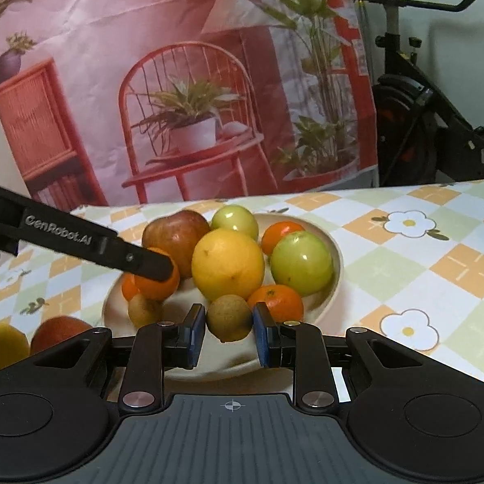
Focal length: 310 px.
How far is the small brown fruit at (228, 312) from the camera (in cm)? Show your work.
Physical span ≈ 2.1 cm
Opposite edges: (228, 294), (230, 341)
Span in pixels = sqrt((230 - 228)^2 + (341 - 294)^2) = 47 px
Distance from the camera = focal length * physical span / span in pixels = 310 * 2.1 / 47 = 13.9 cm
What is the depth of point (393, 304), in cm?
19.2
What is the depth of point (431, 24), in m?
0.85
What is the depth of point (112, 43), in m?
0.67
